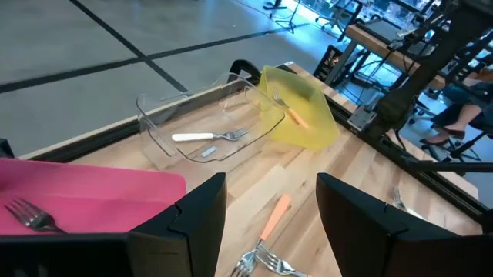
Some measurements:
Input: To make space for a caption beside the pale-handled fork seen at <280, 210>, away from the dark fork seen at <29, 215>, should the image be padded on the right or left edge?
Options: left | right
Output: right
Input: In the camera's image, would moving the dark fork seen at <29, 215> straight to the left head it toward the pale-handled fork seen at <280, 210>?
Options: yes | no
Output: no
